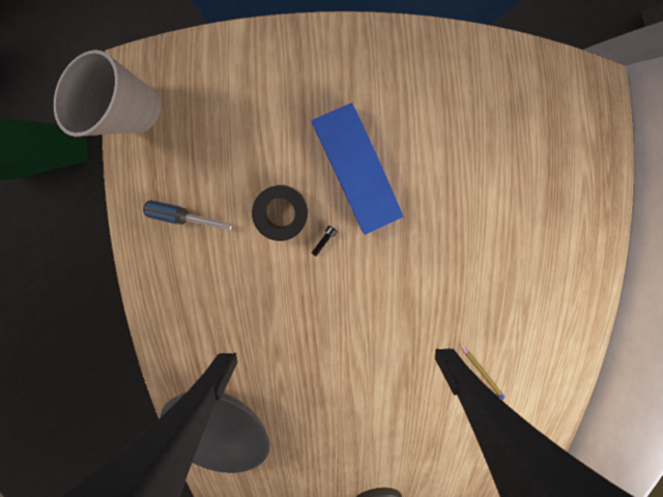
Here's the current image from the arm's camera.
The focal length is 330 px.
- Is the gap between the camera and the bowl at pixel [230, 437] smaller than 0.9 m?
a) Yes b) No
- a) Yes
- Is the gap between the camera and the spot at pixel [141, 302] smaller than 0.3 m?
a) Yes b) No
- b) No
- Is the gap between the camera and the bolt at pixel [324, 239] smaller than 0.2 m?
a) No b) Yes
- a) No
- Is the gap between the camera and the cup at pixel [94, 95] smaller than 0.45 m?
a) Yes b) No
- a) Yes
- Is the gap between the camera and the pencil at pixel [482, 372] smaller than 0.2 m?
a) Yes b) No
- b) No
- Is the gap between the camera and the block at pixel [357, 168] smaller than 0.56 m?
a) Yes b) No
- a) Yes
